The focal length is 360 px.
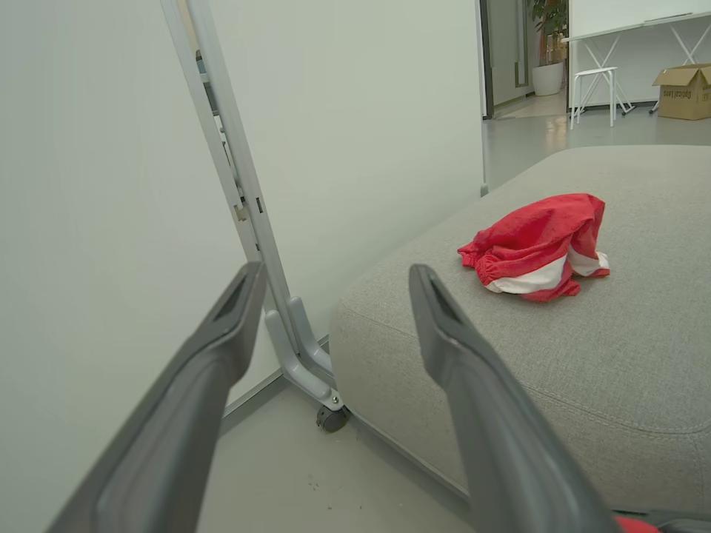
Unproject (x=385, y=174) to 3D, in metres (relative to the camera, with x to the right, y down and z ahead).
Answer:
(0.086, -0.262, 1.029)

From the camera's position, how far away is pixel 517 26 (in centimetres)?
438.3

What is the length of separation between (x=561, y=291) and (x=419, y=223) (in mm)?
717

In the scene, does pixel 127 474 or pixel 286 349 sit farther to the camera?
pixel 286 349

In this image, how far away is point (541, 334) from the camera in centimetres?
46.1

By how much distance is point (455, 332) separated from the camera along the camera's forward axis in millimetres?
84

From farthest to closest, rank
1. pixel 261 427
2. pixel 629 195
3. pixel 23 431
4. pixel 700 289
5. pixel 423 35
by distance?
pixel 423 35
pixel 261 427
pixel 629 195
pixel 23 431
pixel 700 289

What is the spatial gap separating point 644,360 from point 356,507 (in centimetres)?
51.1

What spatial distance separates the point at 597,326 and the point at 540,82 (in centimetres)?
520.6

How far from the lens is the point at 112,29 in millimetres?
522

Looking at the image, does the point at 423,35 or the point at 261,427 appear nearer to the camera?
the point at 261,427

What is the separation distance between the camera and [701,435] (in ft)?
1.136

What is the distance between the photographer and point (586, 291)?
0.503 metres

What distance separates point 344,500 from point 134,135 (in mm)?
747

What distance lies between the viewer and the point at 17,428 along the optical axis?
53.1 centimetres

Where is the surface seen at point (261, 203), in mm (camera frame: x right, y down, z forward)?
(-203, -139, 775)

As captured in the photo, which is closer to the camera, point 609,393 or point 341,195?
point 609,393

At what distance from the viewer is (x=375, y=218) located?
103.7cm

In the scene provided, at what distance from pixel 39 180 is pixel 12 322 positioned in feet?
0.735

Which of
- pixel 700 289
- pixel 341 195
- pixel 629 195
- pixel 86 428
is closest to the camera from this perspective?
pixel 700 289

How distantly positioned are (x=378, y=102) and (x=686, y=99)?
2.761 m

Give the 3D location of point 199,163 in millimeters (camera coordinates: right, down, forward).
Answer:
(-298, -198, 666)

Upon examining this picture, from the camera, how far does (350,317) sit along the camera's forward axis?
0.628 m
